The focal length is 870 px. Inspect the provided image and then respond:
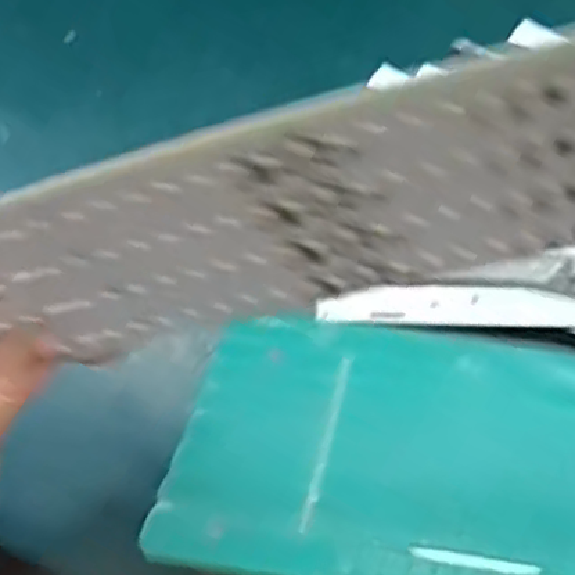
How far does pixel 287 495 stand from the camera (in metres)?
0.343

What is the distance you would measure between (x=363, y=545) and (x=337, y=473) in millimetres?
36

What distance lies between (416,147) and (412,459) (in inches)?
6.78

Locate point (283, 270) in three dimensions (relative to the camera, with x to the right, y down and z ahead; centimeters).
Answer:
(-0.1, -0.5, 26.5)

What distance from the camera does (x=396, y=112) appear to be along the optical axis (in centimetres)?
21.7

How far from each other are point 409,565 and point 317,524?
39 millimetres

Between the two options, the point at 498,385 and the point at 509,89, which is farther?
the point at 498,385

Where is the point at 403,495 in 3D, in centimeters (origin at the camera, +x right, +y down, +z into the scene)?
(4.7, 8.3, 34.3)

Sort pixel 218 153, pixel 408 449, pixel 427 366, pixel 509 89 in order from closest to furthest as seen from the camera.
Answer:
1. pixel 509 89
2. pixel 218 153
3. pixel 408 449
4. pixel 427 366

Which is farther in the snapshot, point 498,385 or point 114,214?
point 498,385

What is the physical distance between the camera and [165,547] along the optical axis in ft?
1.076

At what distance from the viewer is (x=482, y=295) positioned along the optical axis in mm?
413

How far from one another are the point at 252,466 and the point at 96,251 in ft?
0.428

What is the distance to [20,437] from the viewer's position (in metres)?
0.408

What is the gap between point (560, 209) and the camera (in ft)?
0.771

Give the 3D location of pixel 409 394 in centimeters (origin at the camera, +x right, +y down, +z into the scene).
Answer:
(5.5, 4.8, 38.5)

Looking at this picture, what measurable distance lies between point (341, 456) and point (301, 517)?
34 mm

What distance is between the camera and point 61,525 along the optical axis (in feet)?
1.334

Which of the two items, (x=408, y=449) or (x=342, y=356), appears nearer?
(x=408, y=449)

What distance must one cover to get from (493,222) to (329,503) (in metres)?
0.149

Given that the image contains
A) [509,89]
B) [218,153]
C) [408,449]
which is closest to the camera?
[509,89]

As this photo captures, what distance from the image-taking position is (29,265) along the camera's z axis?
10.56 inches

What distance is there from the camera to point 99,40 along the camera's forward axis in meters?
0.535
